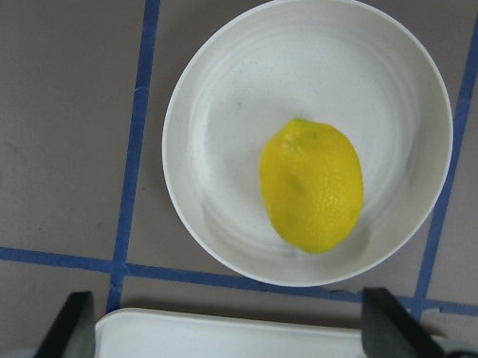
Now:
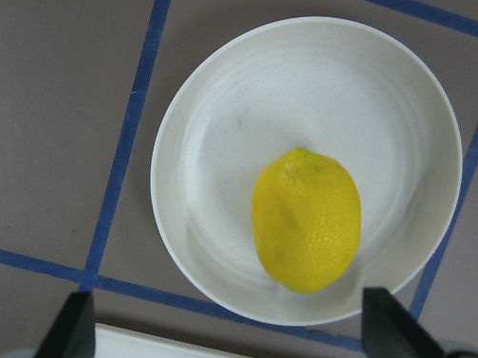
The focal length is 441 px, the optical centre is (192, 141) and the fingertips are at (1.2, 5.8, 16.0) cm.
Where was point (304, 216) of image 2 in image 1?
[308, 179]
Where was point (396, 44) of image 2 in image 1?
[375, 11]
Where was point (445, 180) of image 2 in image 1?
[438, 133]
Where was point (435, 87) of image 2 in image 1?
[418, 48]
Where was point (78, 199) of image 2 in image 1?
[99, 194]
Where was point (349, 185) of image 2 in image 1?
[347, 146]
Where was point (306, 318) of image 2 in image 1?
[325, 277]
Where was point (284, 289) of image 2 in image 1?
[301, 252]
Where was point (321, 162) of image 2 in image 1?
[318, 129]
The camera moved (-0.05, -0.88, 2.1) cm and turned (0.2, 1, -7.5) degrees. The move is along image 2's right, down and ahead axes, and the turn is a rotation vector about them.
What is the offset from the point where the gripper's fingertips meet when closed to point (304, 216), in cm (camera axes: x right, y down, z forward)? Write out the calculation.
In image 1: (308, 179)
Lens distortion: small
Without the rotation = (308, 179) rotated by (-0.2, -1, 7.5) degrees = (294, 195)
Shift in y = 195 - 216 = -21 px
Pixels from centre = 195 - 141 = 54 px
Depth = (focal length * move down - pixels from centre * move ahead) / shift = (441 * (-0.88) - 54 * 2.1) / (-21) = (-388.08 - 113.4) / (-21) = -501.48 / (-21) = 23.9 cm
Right of the camera = (x - centre x) * depth / focal length = (304 - 192) * 23.9 / 441 = 6.1 cm
Down from the camera = (y - centre y) * depth / focal length = (216 - 141) * 23.9 / 441 = 4.1 cm
From the fingertips = (right, down, depth) - fingertips = (6.1, 4.1, 23.9) - (1.2, 5.8, 16.0) = (4.9, -1.7, 7.9) cm
Between the fingers? no
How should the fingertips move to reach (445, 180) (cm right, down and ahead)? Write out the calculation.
In image 1: (438, 133)
Lens distortion: small
Without the rotation = (438, 133) rotated by (-0.2, -1, 7.5) degrees = (427, 166)
Shift in x = 427 - 445 = -18 px
Pixels from centre = 427 - 192 = 235 px
Depth = (focal length * move right - pixels from centre * move ahead) / shift = (441 * (-0.05) - 235 * 2.1) / (-18) = (-22.05 - 493.5) / (-18) = -515.55 / (-18) = 28.6 cm
Right of the camera = (x - centre x) * depth / focal length = (445 - 192) * 28.6 / 441 = 16.4 cm
Down from the camera = (y - centre y) * depth / focal length = (180 - 141) * 28.6 / 441 = 2.5 cm
From the fingertips = (right, down, depth) - fingertips = (16.4, 2.5, 28.6) - (1.2, 5.8, 16.0) = (15.2, -3.3, 12.6) cm
Between the fingers? no
